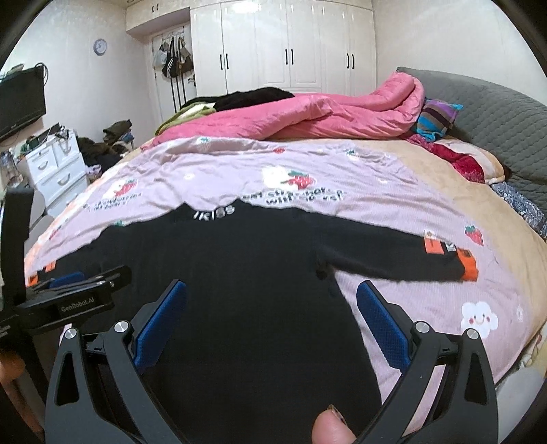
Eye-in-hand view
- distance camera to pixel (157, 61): 2.122 m.
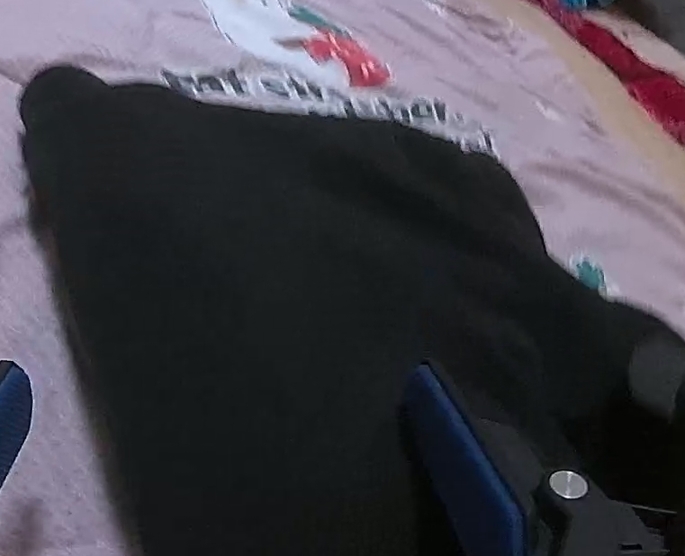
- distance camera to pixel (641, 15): 1.168 m.
